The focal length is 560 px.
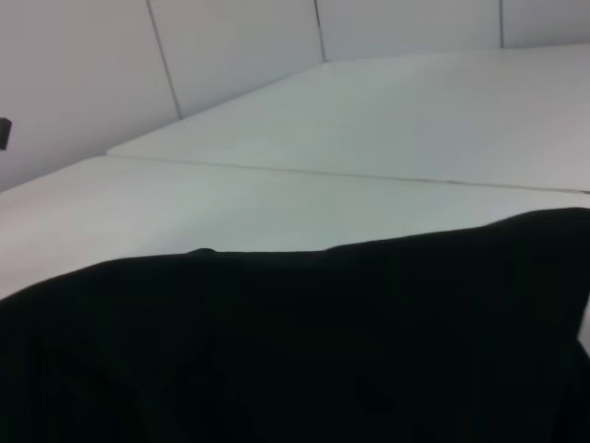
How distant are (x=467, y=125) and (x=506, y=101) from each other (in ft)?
0.329

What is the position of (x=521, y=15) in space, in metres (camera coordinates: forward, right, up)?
(0.977, 0.382, 0.360)

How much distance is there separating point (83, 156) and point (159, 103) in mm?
170

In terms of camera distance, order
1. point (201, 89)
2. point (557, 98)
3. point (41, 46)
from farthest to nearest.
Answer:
1. point (201, 89)
2. point (41, 46)
3. point (557, 98)

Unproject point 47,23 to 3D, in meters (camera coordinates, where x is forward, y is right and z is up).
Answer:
(0.874, -0.392, 0.309)

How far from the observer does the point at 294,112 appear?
0.916 m

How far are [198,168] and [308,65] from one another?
0.642 meters

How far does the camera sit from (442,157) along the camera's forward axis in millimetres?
576

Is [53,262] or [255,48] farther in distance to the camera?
[255,48]

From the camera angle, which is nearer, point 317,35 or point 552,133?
point 552,133

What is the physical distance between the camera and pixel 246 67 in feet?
3.780

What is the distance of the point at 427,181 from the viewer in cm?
52.5

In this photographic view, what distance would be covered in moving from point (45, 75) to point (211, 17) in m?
0.336

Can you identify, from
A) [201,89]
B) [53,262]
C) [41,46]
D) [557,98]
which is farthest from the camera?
[201,89]

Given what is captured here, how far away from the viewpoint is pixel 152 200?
632mm

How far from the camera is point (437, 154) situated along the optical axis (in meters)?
0.588

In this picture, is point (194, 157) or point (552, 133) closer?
point (552, 133)

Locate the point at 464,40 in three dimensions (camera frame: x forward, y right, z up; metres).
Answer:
(1.063, 0.309, 0.345)

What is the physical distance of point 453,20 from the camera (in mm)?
1061

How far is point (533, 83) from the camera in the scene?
2.543ft

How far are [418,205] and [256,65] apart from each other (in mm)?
784

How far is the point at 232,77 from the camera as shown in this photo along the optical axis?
3.717 ft

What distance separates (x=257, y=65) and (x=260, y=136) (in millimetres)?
415
